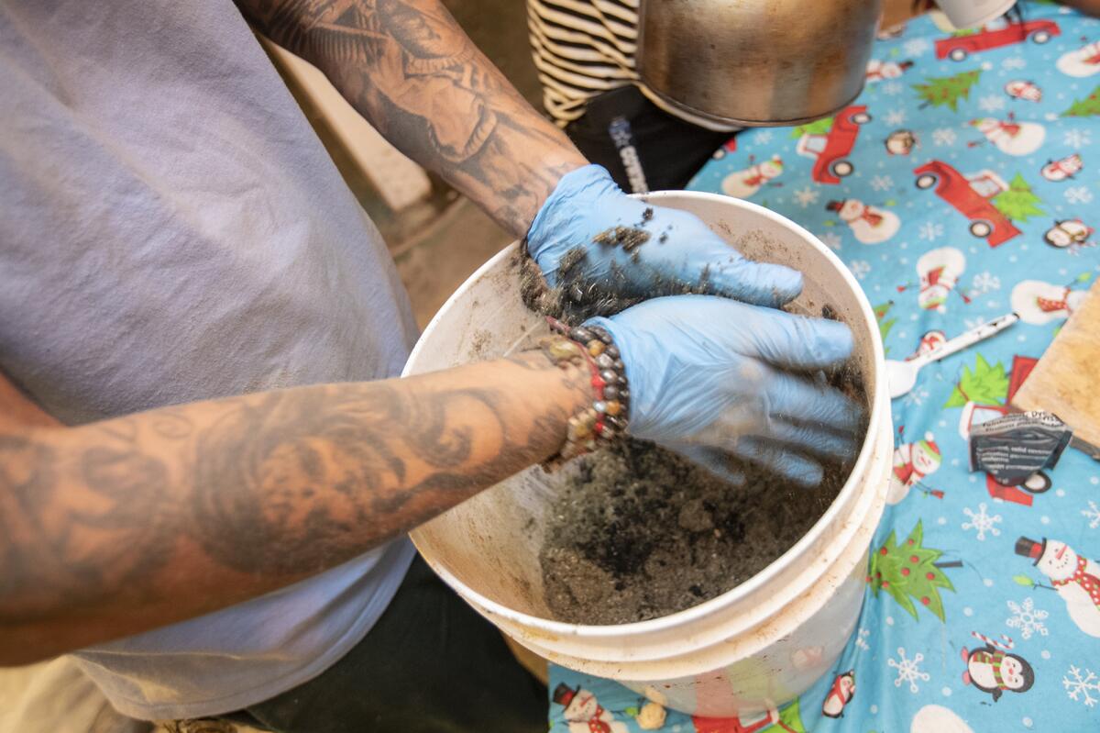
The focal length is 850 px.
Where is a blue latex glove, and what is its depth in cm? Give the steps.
Location: (650, 258)
Opposite edges: (535, 216), (799, 291)
Size in the image = √((799 − 535)² + (291 − 216)²) = 274 px
Physical size ≈ 19.8 cm
Depth = focal length × physical size / size in the image = 850 × 19.8 / 274 = 61.4 cm
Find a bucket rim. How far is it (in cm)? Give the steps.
Location: (781, 560)
Opposite edges: (550, 637), (837, 257)
Size in the image = √((837 − 550)² + (637 − 257)²) = 476 px
Physical size ≈ 27.1 cm
Depth = focal length × physical size / size in the image = 850 × 27.1 / 476 = 48.4 cm
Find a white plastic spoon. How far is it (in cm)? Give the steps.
Location: (959, 342)
Opposite edges: (889, 382), (1016, 314)
Size in the image = √((1016 − 889)² + (382 − 314)²) = 144 px
Physical size ≈ 12.4 cm
Depth = focal length × physical size / size in the image = 850 × 12.4 / 144 = 73.2 cm
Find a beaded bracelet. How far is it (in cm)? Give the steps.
Location: (601, 383)
Opposite edges: (583, 326), (599, 447)
Size in the image = √((599 − 583)² + (447 − 326)²) = 122 px
Physical size ≈ 7.5 cm
Depth = focal length × physical size / size in the image = 850 × 7.5 / 122 = 52.3 cm
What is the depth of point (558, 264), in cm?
63.4
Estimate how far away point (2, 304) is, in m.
0.465
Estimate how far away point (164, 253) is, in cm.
52.0
